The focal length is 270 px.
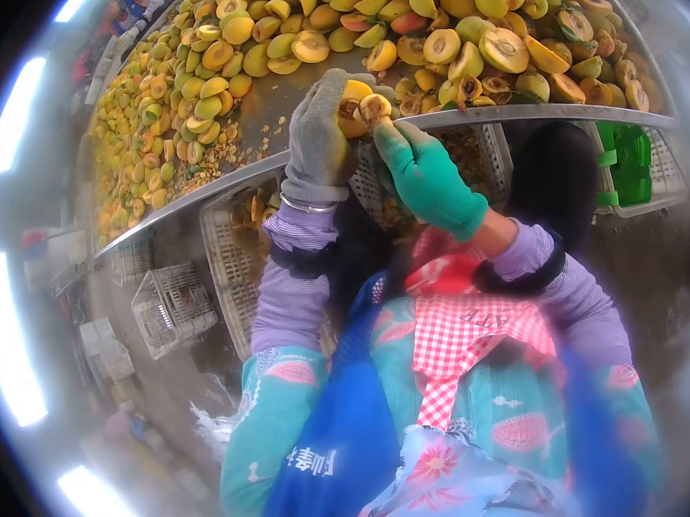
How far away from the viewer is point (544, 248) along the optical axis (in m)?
0.204

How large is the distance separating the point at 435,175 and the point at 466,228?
0.178ft

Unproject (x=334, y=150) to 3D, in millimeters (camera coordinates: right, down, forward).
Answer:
(-12, -100, 231)

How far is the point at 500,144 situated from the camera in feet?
1.342

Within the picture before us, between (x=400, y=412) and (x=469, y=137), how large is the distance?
28.27 inches

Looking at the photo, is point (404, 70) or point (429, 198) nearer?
point (429, 198)

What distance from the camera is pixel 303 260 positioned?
0.981 ft

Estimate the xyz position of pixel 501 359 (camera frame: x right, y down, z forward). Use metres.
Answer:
(0.132, 0.089, 0.187)

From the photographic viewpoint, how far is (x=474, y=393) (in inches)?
6.65

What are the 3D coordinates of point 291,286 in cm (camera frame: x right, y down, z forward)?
(-6.2, 3.3, 30.1)

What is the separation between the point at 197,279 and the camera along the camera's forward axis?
123.3 cm

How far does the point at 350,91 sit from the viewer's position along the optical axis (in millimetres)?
227

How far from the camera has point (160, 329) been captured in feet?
4.323

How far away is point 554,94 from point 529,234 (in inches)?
9.07

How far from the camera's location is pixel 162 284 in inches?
39.77

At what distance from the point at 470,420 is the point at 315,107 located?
28.4 cm

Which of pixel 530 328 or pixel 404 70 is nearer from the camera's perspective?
pixel 530 328

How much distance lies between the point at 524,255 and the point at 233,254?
2.804 ft

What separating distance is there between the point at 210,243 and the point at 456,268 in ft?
2.384

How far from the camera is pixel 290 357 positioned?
265 millimetres
